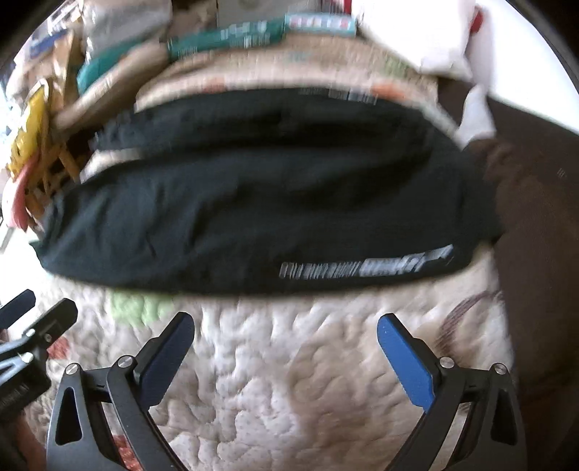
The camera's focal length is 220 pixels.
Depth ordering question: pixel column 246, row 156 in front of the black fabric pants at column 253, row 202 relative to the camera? No
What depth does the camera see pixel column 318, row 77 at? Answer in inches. 13.0 in
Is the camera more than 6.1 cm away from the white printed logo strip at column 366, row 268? Yes
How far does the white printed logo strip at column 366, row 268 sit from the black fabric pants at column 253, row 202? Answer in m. 0.098 m
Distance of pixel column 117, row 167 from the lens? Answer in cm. 19.4 cm
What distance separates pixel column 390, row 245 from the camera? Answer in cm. 15.7 cm
